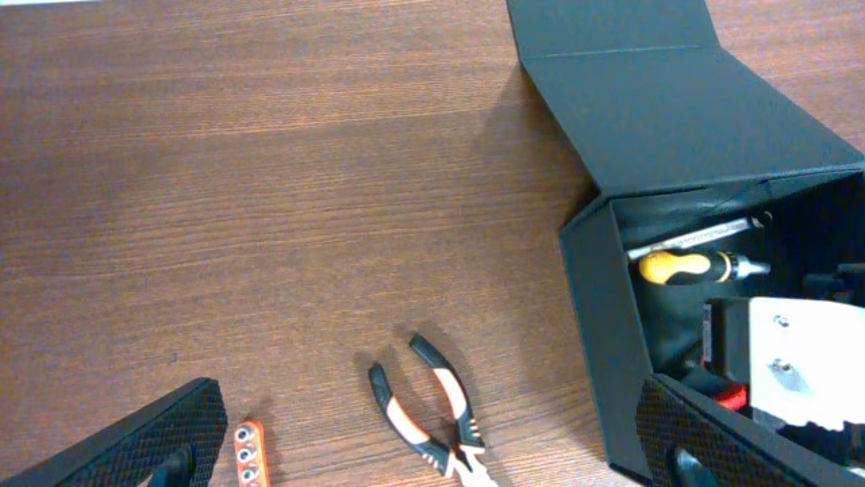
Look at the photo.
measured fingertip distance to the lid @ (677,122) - 33.7 cm.
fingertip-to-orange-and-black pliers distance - 23.1 cm.
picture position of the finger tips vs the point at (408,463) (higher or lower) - Higher.
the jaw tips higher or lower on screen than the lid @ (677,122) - Lower.
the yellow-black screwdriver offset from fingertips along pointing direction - 21.8 cm.
